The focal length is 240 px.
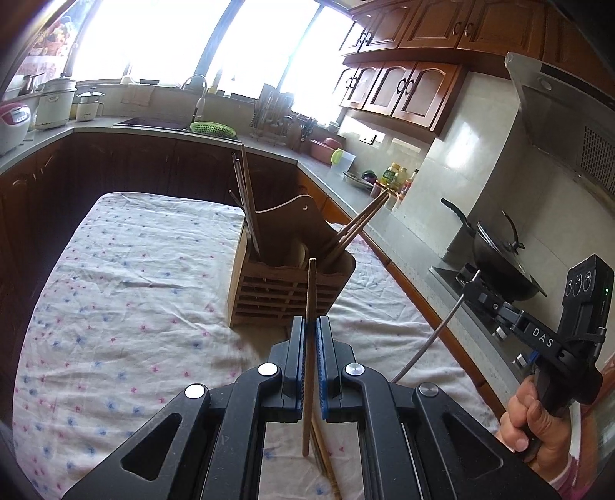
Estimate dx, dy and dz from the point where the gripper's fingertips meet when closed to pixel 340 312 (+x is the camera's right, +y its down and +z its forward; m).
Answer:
(0.055, 0.058, 0.297)

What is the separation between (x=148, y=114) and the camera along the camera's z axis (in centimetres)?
107.8

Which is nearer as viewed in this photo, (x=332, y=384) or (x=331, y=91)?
(x=332, y=384)

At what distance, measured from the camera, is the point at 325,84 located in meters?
1.568

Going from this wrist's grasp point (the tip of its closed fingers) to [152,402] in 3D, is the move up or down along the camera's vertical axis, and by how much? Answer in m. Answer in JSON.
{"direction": "down", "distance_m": 0.116}

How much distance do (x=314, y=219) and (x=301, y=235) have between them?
0.028 meters

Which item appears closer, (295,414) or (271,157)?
(295,414)

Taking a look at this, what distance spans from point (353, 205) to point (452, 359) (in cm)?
65.8

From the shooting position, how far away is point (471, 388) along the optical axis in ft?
1.234

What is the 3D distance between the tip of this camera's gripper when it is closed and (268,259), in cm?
19.7

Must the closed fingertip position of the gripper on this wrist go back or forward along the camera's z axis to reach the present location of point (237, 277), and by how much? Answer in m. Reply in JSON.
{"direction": "forward", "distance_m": 0.148}

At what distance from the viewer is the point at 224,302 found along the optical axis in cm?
34.5

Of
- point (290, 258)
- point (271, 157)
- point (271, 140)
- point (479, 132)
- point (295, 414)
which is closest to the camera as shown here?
point (295, 414)

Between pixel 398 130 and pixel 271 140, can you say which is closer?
pixel 398 130

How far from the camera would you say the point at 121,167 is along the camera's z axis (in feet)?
2.890

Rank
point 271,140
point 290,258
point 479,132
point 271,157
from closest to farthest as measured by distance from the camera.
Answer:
point 290,258, point 479,132, point 271,157, point 271,140

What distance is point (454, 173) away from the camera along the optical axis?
80.7 centimetres

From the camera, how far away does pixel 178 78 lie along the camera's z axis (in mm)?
1082

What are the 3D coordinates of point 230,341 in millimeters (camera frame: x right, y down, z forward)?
(-107, 106, 293)

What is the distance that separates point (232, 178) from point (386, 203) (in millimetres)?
852

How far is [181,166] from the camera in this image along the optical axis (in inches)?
41.47

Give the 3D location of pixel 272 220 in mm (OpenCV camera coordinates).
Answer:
(-49, -53, 302)

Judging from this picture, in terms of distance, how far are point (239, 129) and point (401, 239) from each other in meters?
1.343

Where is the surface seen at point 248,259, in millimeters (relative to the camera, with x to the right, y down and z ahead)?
(-68, -2, 256)

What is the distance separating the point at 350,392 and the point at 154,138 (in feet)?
4.371

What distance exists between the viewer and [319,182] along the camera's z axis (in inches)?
41.66

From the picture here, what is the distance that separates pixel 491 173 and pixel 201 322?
1.001m
